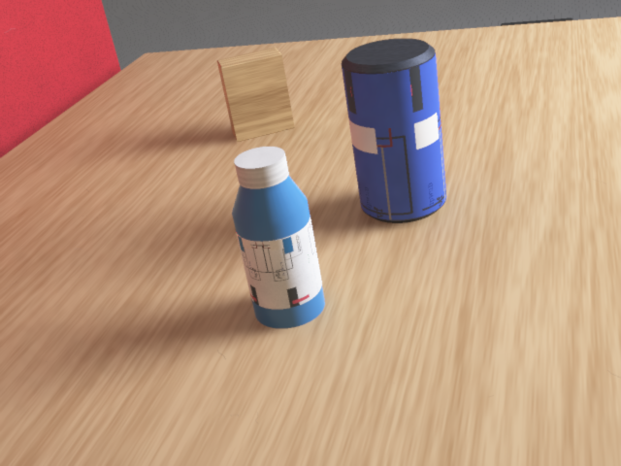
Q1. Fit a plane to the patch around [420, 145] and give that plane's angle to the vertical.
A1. 0 deg

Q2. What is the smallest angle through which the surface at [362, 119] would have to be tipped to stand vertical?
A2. 0 deg

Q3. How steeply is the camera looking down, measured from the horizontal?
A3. 29 deg

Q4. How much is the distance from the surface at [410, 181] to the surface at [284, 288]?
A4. 0.142 metres

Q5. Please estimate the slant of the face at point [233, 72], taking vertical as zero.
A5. 0 deg

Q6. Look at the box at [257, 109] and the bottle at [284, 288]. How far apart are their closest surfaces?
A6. 0.280 metres

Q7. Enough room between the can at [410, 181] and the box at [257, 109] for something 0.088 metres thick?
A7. yes

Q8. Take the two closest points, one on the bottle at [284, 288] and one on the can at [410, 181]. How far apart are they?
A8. 0.092 metres

